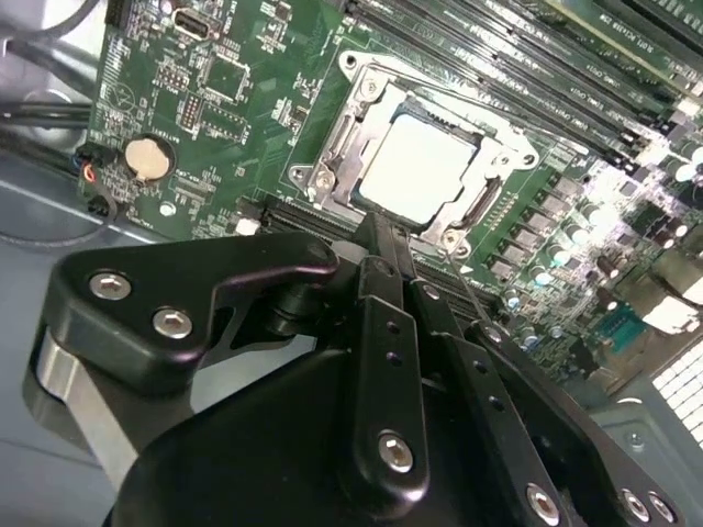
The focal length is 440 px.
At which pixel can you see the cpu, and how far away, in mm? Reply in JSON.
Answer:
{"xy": [415, 166], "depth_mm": 201}

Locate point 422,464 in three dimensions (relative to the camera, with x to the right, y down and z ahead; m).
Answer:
(0.011, 0.030, 0.063)

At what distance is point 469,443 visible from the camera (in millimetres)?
77

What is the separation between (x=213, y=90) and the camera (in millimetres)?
193

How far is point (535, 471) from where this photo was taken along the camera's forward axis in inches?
2.78

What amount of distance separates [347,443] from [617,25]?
0.200 meters

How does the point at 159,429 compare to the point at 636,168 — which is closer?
the point at 159,429

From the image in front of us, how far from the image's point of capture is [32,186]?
21.6cm

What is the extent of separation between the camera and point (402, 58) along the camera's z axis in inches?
7.23

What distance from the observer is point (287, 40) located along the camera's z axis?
182 millimetres

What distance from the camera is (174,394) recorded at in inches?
2.77

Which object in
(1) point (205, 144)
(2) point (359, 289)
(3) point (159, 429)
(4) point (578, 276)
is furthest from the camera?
(4) point (578, 276)

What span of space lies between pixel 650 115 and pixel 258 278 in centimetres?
19.1

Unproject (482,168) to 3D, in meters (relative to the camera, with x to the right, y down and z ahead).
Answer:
(0.062, -0.043, 0.202)

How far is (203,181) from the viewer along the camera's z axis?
0.215 metres

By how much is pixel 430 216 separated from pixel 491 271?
54mm

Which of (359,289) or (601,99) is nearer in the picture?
(359,289)

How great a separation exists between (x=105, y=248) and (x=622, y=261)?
9.71 inches
